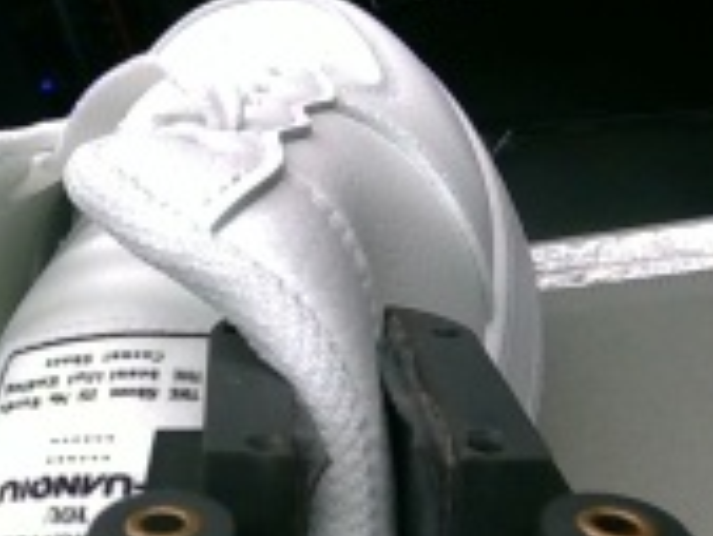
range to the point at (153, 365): 10.0 cm
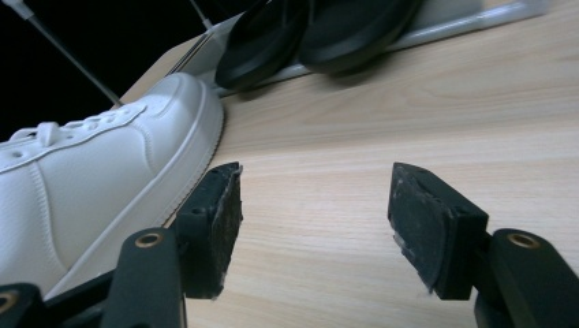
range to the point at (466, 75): 18.6 cm
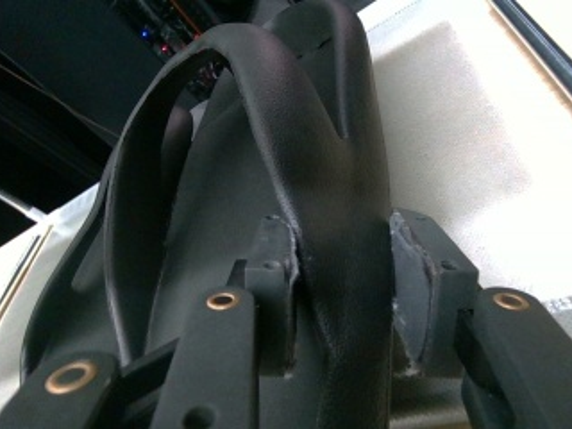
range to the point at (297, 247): 8.5 cm
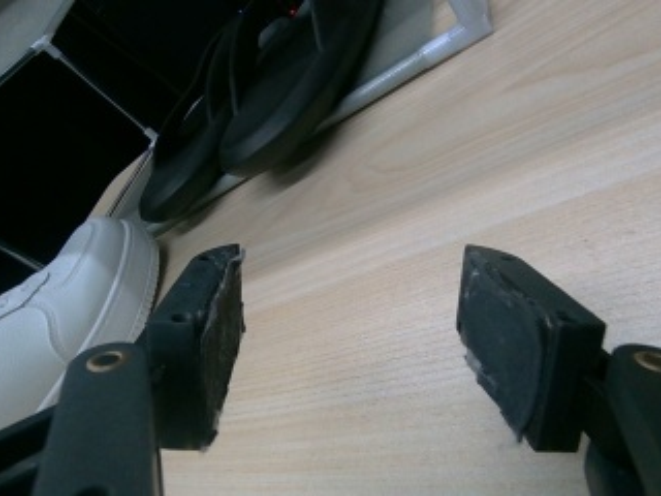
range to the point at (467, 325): 9.6 cm
